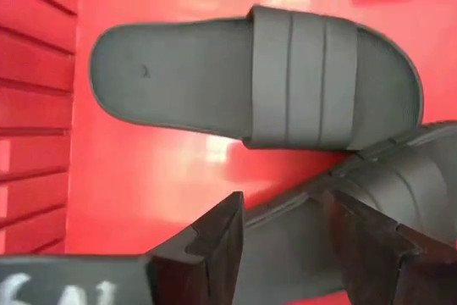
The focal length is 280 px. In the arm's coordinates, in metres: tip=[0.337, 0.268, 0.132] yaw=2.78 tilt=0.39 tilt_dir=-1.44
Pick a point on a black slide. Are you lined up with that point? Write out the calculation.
Black slide: pixel (279, 79)
Where the gripper would land: (300, 181)
Error right in the image ≈ -0.009 m
Error up in the image ≈ 0.063 m
Image right, in the arm's axes = (cos(yaw), sin(yaw)) = (cos(2.78), sin(2.78)) = (-0.935, 0.354)
Image up, in the arm's axes = (-sin(yaw), cos(yaw)) = (-0.354, -0.935)
Move = error right × image right + error up × image up = -0.009 × (-0.935, 0.354) + 0.063 × (-0.354, -0.935) = (-0.014, -0.062) m
Goal = tip + move = (0.337, 0.268) + (-0.014, -0.062) = (0.323, 0.206) m
Distance to move = √((-0.014)² + (-0.062)²) = 0.064 m
Lined up (within 0.02 m)? 0.064 ≥ 0.02, so no
